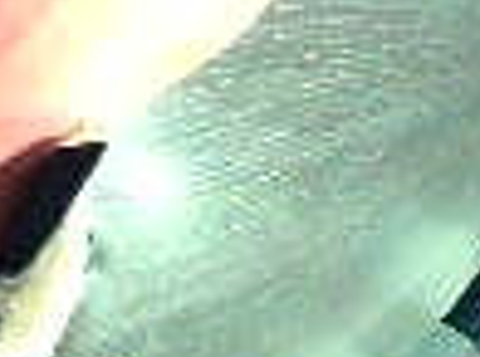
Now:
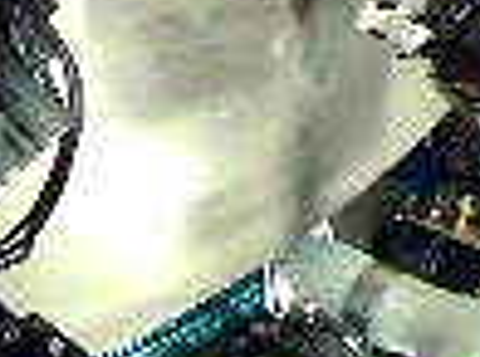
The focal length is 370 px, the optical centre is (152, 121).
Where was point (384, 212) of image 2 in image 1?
hidden
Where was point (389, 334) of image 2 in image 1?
out of view
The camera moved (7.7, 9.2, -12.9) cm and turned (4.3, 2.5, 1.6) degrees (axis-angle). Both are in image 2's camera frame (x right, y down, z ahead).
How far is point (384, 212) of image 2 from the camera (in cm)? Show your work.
Match in image 1: hidden, so can't triangulate
Depth ≈ 208.6 cm
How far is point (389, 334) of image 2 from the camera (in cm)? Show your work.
Match in image 1: out of view, so can't triangulate
Depth ≈ 33.7 cm
